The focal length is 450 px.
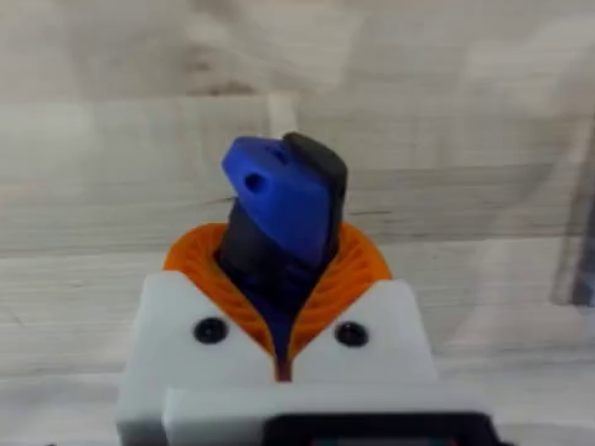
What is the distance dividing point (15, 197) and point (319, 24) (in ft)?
0.637

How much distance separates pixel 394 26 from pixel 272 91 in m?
0.067

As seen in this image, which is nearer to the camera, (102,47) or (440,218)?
(102,47)

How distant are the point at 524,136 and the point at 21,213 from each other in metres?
0.283

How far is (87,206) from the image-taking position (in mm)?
254

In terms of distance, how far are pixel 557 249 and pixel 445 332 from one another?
0.080 m

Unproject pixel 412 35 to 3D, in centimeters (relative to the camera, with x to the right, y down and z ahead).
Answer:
(5.6, -9.2, 22.3)

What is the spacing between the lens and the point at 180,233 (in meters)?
0.261

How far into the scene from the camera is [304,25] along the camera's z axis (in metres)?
0.220

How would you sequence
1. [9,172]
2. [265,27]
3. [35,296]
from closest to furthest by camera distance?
1. [265,27]
2. [9,172]
3. [35,296]

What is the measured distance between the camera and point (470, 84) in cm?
23.3

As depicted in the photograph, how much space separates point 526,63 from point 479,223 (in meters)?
0.087

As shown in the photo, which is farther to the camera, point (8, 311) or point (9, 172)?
point (8, 311)

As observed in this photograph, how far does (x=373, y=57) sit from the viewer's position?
22.7cm

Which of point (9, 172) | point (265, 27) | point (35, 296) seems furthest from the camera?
point (35, 296)

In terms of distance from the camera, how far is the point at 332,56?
227mm

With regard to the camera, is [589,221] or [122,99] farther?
[589,221]

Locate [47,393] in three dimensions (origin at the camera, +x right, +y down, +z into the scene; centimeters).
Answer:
(-17.0, 11.7, 30.1)

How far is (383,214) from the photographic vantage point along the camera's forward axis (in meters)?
0.260

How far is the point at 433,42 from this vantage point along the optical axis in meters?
0.225

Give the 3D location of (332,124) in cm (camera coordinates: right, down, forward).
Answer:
(1.8, -5.2, 24.0)

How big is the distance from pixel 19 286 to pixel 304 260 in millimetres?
207

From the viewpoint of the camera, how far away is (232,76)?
0.229m
